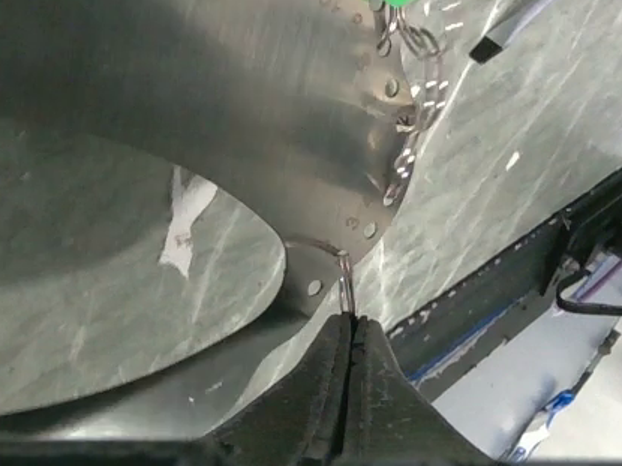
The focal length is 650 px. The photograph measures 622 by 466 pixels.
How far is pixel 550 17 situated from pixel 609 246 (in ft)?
0.910

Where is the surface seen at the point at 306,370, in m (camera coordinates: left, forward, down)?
(0.000, 0.107, 0.023)

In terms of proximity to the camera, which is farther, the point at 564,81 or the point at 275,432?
the point at 564,81

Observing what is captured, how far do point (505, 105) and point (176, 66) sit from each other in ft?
0.524

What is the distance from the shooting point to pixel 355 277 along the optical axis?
0.257 meters

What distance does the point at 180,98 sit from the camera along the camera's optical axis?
0.146 meters

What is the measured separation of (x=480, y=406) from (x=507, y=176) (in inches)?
12.32

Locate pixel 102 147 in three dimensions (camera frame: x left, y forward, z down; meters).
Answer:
(0.043, 0.142, -0.018)

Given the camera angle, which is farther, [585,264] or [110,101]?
[585,264]

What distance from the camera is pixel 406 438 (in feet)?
0.259

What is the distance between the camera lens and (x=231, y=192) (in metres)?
0.174

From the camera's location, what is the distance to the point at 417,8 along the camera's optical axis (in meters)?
0.184

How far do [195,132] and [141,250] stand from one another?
0.034 metres

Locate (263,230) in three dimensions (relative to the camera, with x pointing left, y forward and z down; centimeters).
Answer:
(1.4, 19.7, -0.1)

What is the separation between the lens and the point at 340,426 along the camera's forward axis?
0.085 m

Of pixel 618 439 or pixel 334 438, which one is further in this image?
pixel 618 439

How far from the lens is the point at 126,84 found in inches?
5.37

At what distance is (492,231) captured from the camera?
33.0cm

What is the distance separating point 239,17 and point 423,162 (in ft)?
0.377

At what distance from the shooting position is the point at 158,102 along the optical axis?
0.471 feet

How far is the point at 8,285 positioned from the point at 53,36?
5.6 centimetres

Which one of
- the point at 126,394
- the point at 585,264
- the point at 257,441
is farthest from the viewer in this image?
the point at 585,264

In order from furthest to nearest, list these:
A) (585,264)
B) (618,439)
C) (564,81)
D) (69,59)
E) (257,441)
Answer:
(618,439) > (585,264) > (564,81) > (69,59) > (257,441)
